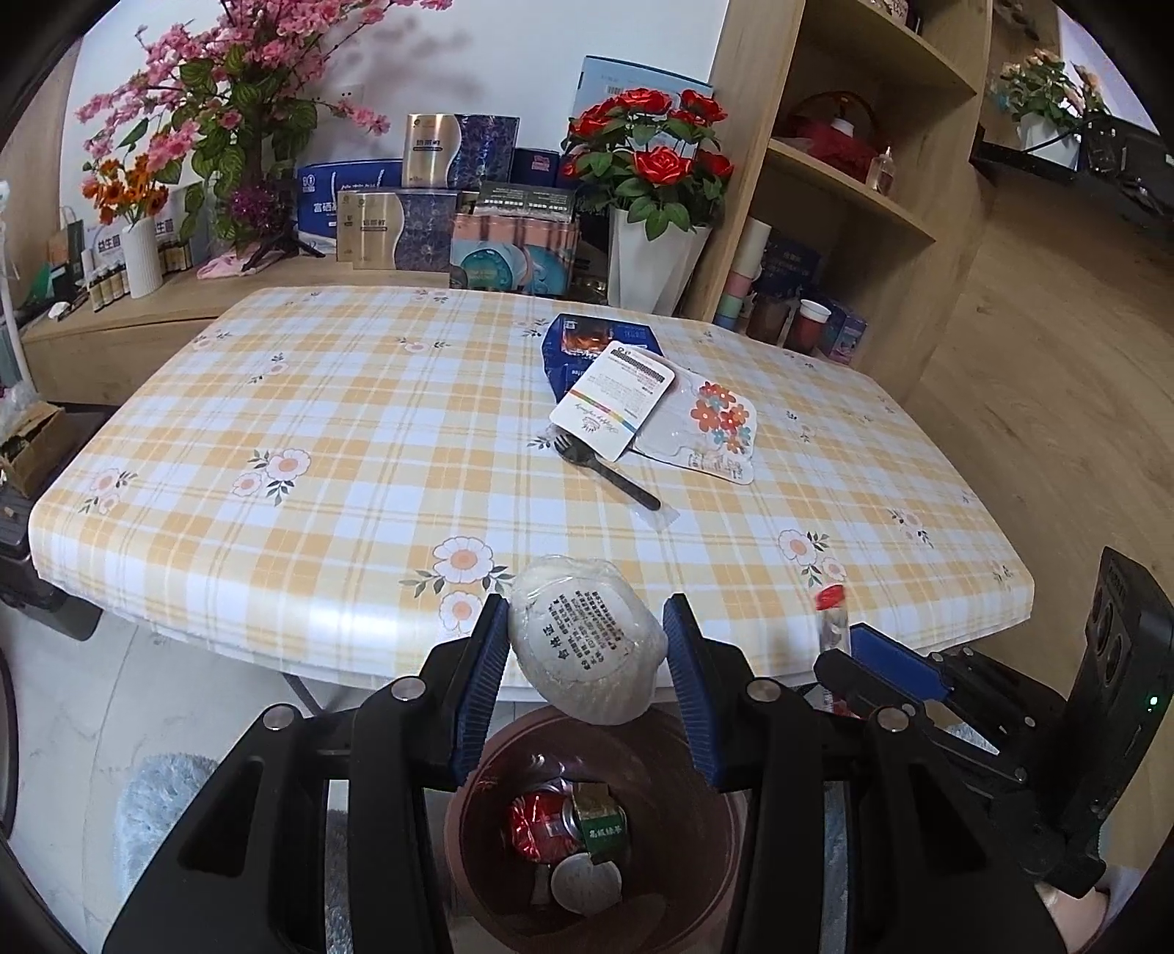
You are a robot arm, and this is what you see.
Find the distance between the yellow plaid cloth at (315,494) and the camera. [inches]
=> roughly 11.4 in
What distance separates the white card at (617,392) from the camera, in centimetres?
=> roughly 39.4 cm
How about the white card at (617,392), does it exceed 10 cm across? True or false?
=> false
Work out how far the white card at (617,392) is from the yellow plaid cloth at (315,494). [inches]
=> roughly 10.4 in
